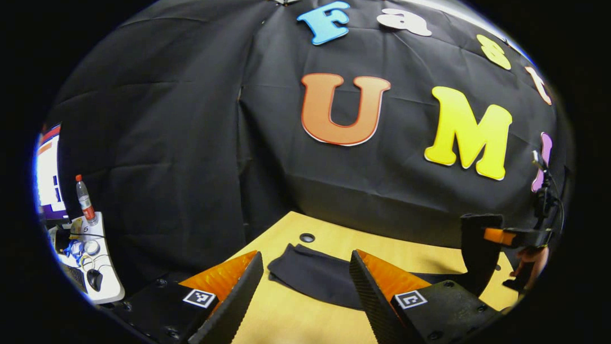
Query: For this image, determine the depth of the surface at (401, 211).
Result: 55.2 centimetres.
Query: For this image, determine the depth of the surface at (223, 221).
Result: 73.2 centimetres.
Query: For this image, determine the depth of the surface at (378, 133).
Result: 53.9 centimetres.
Query: For this image, determine the depth of the surface at (251, 234).
Result: 83.5 centimetres.
